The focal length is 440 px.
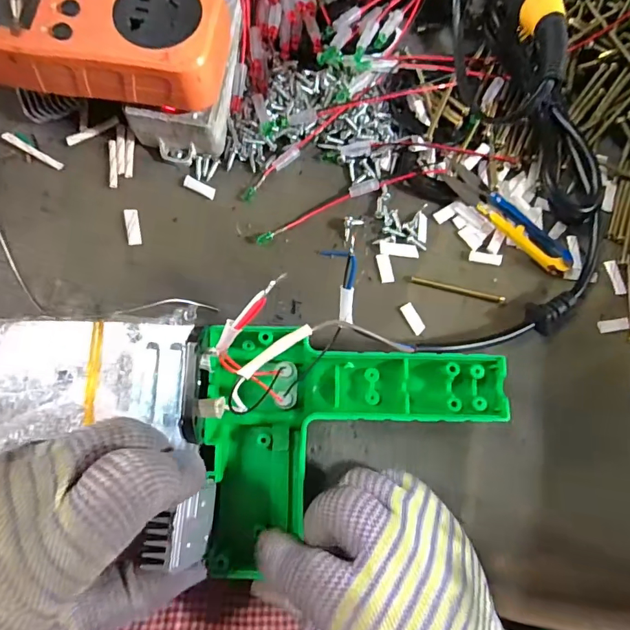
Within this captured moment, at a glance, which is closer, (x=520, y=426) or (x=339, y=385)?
(x=339, y=385)

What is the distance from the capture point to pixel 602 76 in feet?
0.972

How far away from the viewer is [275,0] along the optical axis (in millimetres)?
260

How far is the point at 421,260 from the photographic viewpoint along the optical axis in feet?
0.892

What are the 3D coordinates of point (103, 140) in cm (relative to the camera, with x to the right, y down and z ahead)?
(-12.9, -10.6, 26.8)

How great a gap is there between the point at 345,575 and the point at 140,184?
0.770 ft

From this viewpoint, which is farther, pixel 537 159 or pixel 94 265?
pixel 537 159

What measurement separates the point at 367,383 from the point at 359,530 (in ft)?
0.238

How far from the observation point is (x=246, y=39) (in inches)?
10.42

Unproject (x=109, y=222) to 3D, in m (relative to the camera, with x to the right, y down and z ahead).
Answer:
(-0.120, -0.054, 0.258)

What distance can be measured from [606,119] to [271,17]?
0.749 feet

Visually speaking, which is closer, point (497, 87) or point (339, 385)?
point (339, 385)

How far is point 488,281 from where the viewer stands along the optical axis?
0.897 ft

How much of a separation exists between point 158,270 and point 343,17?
0.192 m

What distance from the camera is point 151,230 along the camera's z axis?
0.850ft

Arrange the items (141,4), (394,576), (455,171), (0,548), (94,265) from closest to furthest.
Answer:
(0,548) → (394,576) → (141,4) → (94,265) → (455,171)

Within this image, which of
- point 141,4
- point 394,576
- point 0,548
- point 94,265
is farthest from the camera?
point 94,265

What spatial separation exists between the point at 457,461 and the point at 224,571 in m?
0.135

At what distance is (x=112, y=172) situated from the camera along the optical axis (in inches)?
10.38

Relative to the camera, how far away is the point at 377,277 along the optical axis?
0.876 ft

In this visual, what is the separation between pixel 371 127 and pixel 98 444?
236 mm

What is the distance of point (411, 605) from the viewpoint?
0.547ft

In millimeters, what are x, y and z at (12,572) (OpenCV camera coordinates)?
(-83, 71, 121)
